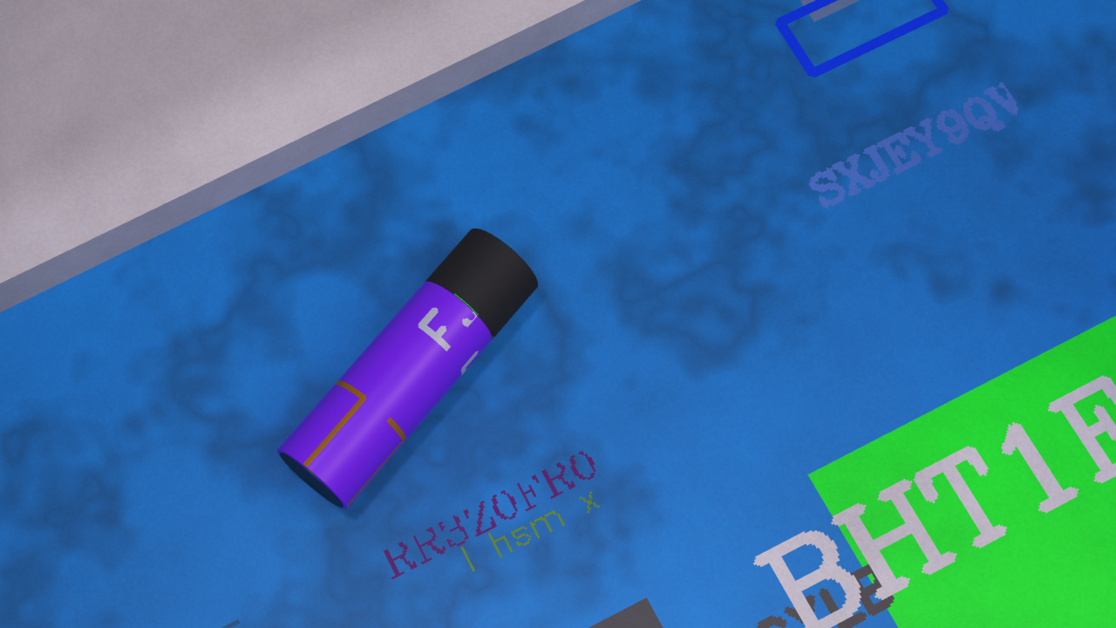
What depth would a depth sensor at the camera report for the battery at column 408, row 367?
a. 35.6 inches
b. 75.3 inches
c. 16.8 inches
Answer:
c.
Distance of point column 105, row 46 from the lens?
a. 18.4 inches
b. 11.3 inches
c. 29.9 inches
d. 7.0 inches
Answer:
a.
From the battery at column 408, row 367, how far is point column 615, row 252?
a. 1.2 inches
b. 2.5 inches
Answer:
b.
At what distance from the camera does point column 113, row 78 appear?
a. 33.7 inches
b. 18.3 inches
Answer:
b.
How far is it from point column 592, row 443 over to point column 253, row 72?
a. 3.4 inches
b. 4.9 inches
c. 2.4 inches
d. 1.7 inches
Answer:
b.
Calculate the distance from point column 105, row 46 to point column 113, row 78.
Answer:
0.4 inches.
